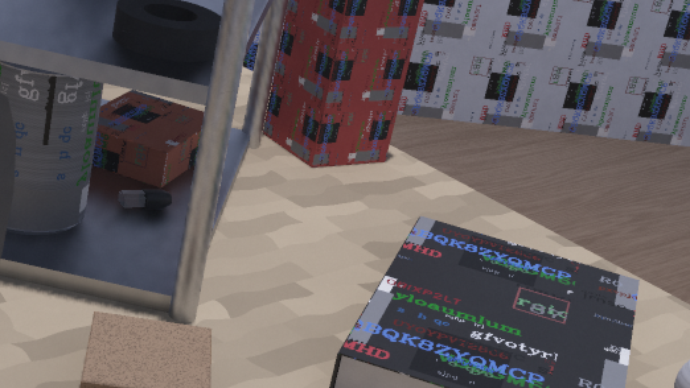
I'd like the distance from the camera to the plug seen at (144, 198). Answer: 886 millimetres
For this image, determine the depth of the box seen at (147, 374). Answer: 679 millimetres
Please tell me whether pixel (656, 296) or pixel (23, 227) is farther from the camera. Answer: pixel (656, 296)
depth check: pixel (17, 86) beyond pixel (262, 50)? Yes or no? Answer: no
